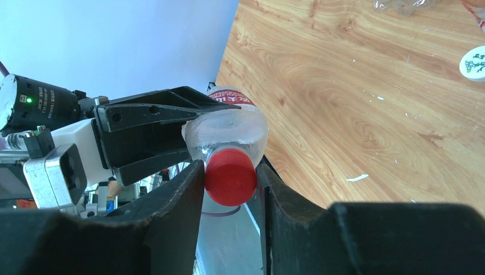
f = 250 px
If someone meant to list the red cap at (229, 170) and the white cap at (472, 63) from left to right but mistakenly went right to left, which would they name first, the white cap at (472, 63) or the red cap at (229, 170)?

the white cap

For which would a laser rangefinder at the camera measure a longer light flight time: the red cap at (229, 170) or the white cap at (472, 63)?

the white cap

